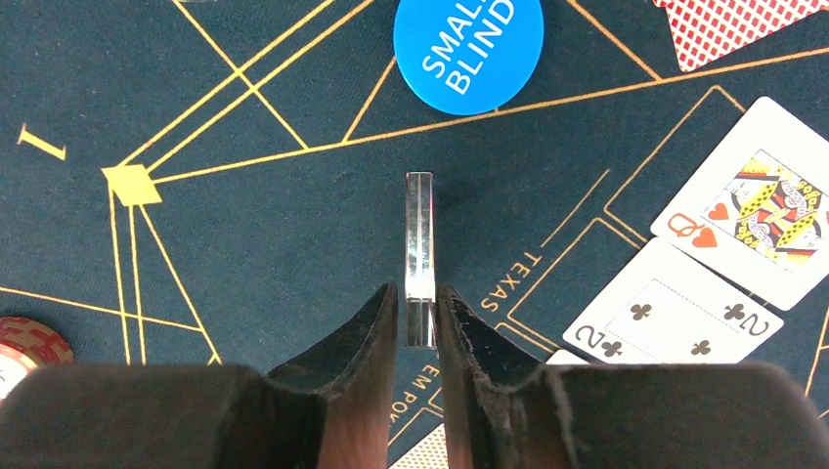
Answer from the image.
How far forward until the jaws are level with the blue button, in centimeters? -> 5.9 centimeters
Is the top card at column 744, row 219 still farther away than 2 centimeters along the line the tool tip is pointing? Answer yes or no. -> Yes
If I wanted my jaws lined up with the top card at column 744, row 219, how far would I slide sideways, in centimeters? -> 13.8 centimeters to the right
